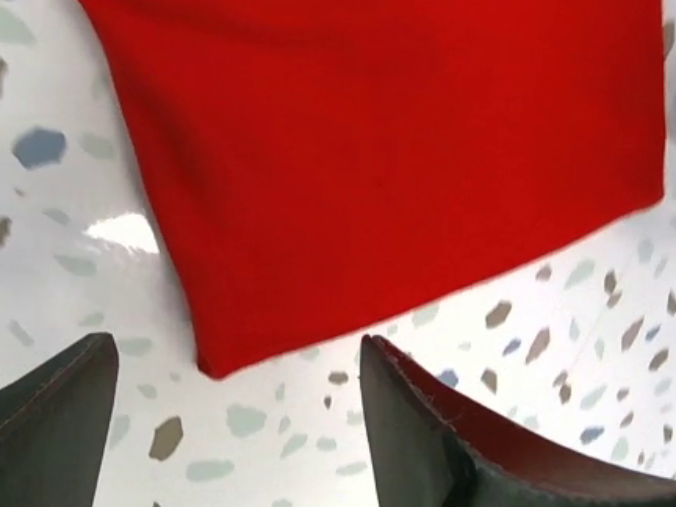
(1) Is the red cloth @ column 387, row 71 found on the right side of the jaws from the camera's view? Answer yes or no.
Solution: Yes.
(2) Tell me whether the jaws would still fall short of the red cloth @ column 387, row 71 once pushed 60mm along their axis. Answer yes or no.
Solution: Yes.
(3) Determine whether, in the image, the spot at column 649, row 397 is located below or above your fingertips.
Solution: Below.
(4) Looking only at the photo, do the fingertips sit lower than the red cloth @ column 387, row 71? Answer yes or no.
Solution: Yes.
